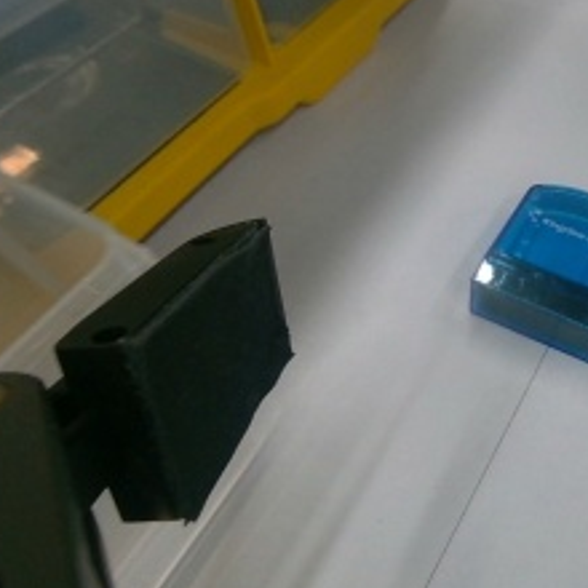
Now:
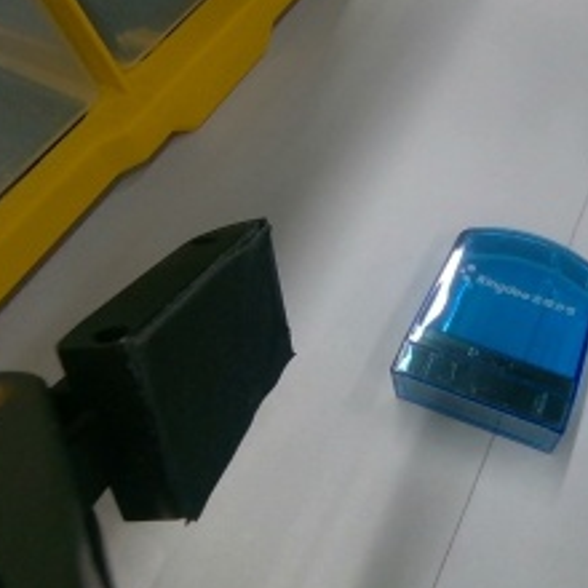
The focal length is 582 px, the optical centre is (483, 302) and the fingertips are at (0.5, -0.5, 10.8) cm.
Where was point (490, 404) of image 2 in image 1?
[549, 311]
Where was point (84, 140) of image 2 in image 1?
[235, 101]
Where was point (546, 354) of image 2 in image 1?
out of view
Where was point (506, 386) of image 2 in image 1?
[563, 298]
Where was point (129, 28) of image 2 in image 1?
[275, 19]
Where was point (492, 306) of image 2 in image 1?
[554, 242]
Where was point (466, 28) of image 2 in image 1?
[539, 38]
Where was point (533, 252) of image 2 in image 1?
out of view
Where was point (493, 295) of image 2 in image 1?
[555, 233]
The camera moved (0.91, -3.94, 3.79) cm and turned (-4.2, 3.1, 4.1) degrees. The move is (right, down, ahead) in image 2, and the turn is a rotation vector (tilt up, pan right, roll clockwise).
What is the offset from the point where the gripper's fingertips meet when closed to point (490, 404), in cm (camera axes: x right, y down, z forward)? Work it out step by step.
Match in image 1: (549, 311)
Lens distortion: small
With the camera's turn undone = (549, 311) rotated by (4.2, -3.1, -4.1) degrees = (516, 265)
Parallax in y = 265 - 404 = -139 px
Pixels from centre = 265 - 302 = -37 px
Depth = (focal length × move down - pixels from centre × move ahead) / parallax = (582 × (-3.94) - (-37) × 3.79) / (-139) = (-2293.08 - (-140.23)) / (-139) = -2152.85 / (-139) = 15.5 cm
Right of the camera = (x - centre x) × depth / focal length = (490 - 483) × 15.5 / 582 = 0.2 cm
Down from the camera = (y - centre y) × depth / focal length = (404 - 302) × 15.5 / 582 = 2.7 cm
Offset = (right, down, depth) - fingertips = (0.2, 2.7, 15.5) - (0.5, -0.5, 10.8) = (-0.3, 3.2, 4.7) cm
Between the fingers? no
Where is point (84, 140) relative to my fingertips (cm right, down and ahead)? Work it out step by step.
Match in image 1: (235, 101)
Lens distortion: small
With the camera's turn undone = (235, 101) rotated by (4.2, -3.1, -4.1) degrees = (173, 67)
Parallax in x = 173 - 84 = 89 px
Pixels from centre = 173 - 483 = -310 px
Depth = (focal length × move right - pixels from centre × move ahead) / parallax = (582 × 0.91 - (-310) × 3.79) / 89 = (529.62 - (-1174.9)) / 89 = 1704.52 / 89 = 19.2 cm
Right of the camera ≈ -13.4 cm
Down from the camera ≈ -5.4 cm
Offset = (right, down, depth) - fingertips = (-13.4, -5.4, 19.2) - (0.5, -0.5, 10.8) = (-13.9, -4.9, 8.4) cm
Between the fingers? no
